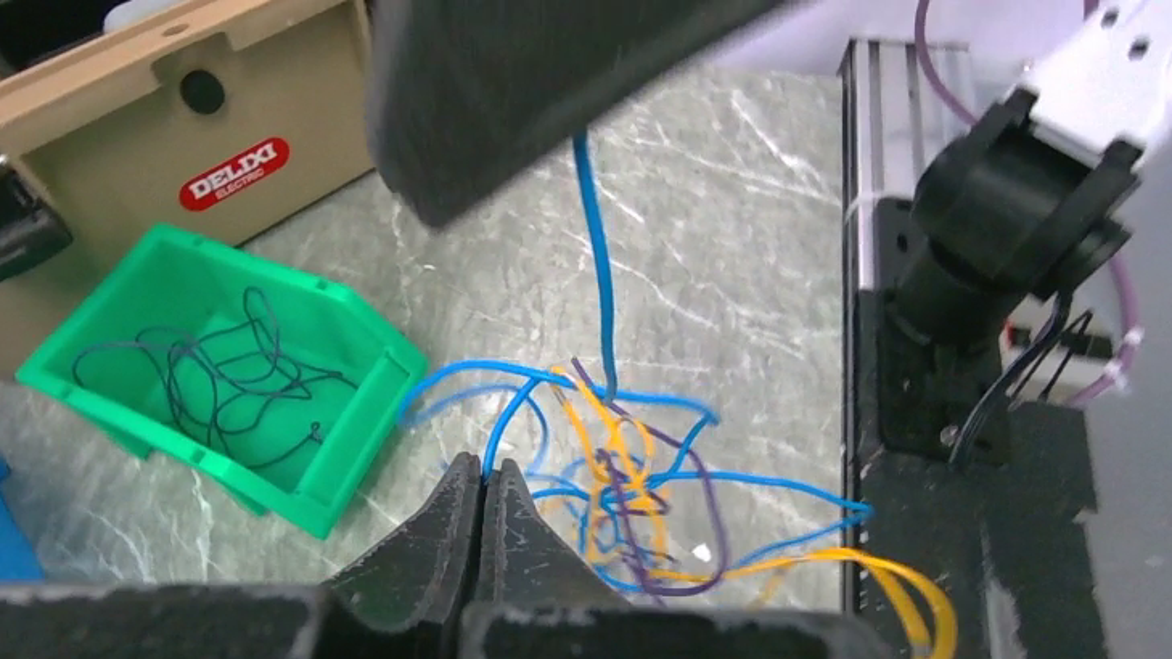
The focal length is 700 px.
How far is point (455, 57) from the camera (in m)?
0.065
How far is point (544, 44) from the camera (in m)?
0.066
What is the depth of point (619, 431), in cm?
41.6
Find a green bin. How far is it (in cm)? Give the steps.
Position in the image: (182, 285)
Edge pixels: (97, 287), (379, 449)
Size in the image = sqrt((379 - 97)^2 + (449 - 287)^2) = 325 px
Real size: about 18.7 cm
Distance from the camera = focal length * real size / size in the image = 700 * 18.7 / 325 = 40.3 cm
